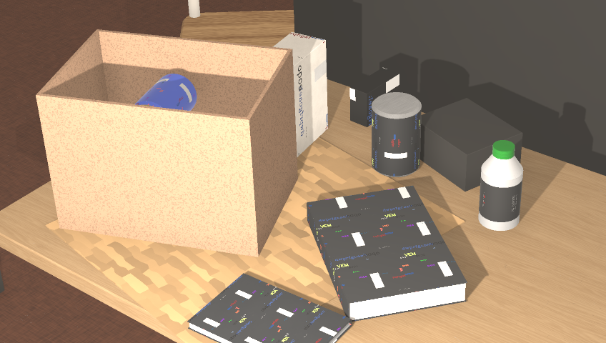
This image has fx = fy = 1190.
the box near 370,92 rearward offset from the book near 384,254 = 31 cm.
the bottle near 501,188 range from camera = 163 cm.
the can near 396,134 depth estimate = 174 cm.
